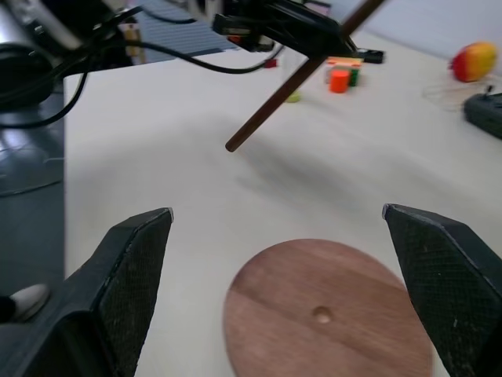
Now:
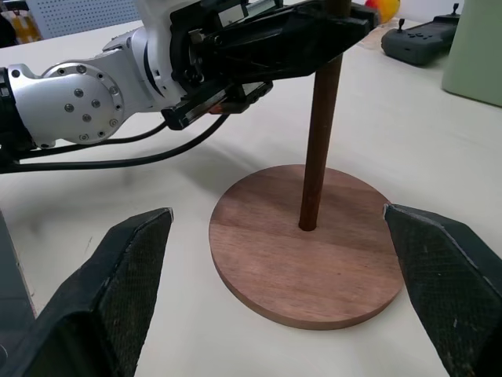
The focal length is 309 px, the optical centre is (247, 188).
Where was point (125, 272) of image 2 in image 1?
on the gripper
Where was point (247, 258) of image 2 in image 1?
[254, 338]
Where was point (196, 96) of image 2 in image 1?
moved
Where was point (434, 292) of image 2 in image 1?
on the gripper
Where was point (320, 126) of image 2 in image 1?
moved
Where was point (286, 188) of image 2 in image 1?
[315, 267]
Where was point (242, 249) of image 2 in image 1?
[252, 327]
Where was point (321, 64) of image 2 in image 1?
moved
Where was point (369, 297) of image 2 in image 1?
out of view
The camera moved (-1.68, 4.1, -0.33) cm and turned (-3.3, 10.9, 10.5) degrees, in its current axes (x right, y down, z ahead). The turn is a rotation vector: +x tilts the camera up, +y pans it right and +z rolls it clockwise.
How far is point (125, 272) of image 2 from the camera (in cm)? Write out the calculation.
Match in image 1: it moves with the camera, so can't triangulate
Depth ≈ 6.6 cm
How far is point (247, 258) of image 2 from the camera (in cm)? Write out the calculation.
Match in image 1: (254, 338)
Lens distortion: small
Corrected for the turn = (254, 338) rotated by (3.3, -10.9, -10.5) degrees = (221, 319)
Parallax in y = 319 − 258 = 61 px
Pixels from centre = 319 − 188 = 131 px
Depth = (focal length × move down − pixels from centre × move ahead) ÷ parallax = (309 × 4.1 − 131 × (-0.33)) ÷ 61 = (1266.9 − (-43.23)) ÷ 61 = 1310.13 ÷ 61 = 21.5 cm
